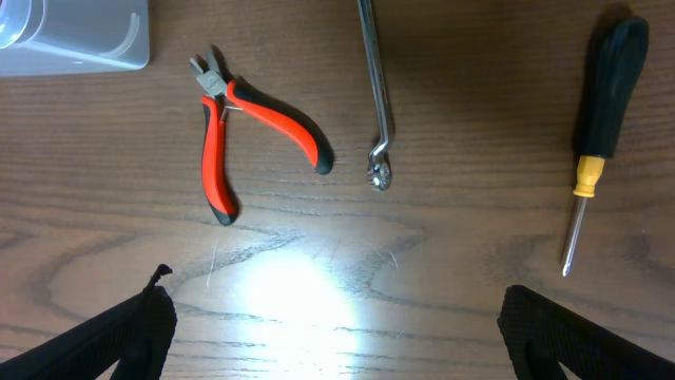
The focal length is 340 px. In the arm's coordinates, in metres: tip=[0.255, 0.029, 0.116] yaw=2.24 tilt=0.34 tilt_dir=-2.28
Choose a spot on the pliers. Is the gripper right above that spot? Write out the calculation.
Pliers: at (258, 105)
Spot straight below the gripper: (348, 223)
Gap right in the image ≈ -0.054 m
Gap up in the image ≈ 0.075 m
Image right, in the arm's axes = (cos(yaw), sin(yaw)) = (cos(2.24), sin(2.24)) = (-0.620, 0.784)
Image up, in the arm's axes = (-sin(yaw), cos(yaw)) = (-0.784, -0.620)
Move = gap right × image right + gap up × image up = -0.054 × (-0.620, 0.784) + 0.075 × (-0.784, -0.620) = (-0.025, -0.089) m
Goal = tip + move = (0.255, 0.029) + (-0.025, -0.089) = (0.230, -0.060) m
Length of the move = √((-0.025)² + (-0.089)²) = 0.092 m
Lined up (within 0.02 m)? 0.092 ≥ 0.02, so no
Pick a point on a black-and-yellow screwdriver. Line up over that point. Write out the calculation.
Black-and-yellow screwdriver: at (617, 62)
Spot straight below the gripper: (348, 223)
Gap right in the image ≈ 0.145 m
Gap up in the image ≈ 0.095 m
Image right, in the arm's axes = (cos(yaw), sin(yaw)) = (cos(2.24), sin(2.24)) = (-0.620, 0.784)
Image up, in the arm's axes = (-sin(yaw), cos(yaw)) = (-0.784, -0.620)
Move = gap right × image right + gap up × image up = 0.145 × (-0.620, 0.784) + 0.095 × (-0.784, -0.620) = (-0.164, 0.055) m
Goal = tip + move = (0.255, 0.029) + (-0.164, 0.055) = (0.091, 0.084) m
Length of the move = √((-0.164)² + 0.055²) = 0.173 m
Lined up before moving (within 0.02 m)? 0.173 ≥ 0.02, so no
